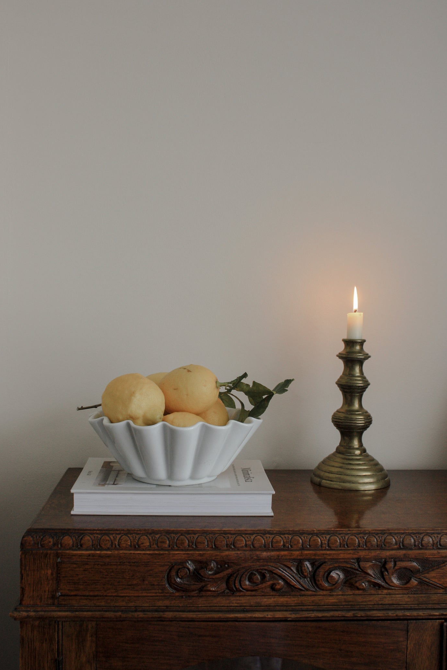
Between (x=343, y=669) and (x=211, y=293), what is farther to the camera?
(x=211, y=293)

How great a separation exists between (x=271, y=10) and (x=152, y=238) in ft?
1.61

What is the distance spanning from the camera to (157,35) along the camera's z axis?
104 centimetres

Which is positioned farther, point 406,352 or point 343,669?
point 406,352

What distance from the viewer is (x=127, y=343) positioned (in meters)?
1.06

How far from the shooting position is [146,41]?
1.04m

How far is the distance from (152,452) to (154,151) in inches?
23.2

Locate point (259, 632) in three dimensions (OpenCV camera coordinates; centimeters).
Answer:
(5, 39, 72)

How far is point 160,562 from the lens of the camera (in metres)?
0.71

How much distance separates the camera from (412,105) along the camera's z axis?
1.08 meters

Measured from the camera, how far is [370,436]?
1096 mm

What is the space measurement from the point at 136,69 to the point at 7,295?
491 mm

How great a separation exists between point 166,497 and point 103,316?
417mm

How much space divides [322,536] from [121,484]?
29cm

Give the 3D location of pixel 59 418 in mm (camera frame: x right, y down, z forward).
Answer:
(-315, 161, 1056)

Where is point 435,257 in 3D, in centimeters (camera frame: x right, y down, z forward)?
(42, -15, 109)

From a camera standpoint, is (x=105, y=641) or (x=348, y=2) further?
(x=348, y=2)

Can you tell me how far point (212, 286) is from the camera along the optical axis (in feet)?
3.48

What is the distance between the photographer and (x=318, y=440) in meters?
1.09

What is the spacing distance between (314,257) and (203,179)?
0.26 meters

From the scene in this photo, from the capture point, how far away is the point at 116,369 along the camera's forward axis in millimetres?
1055
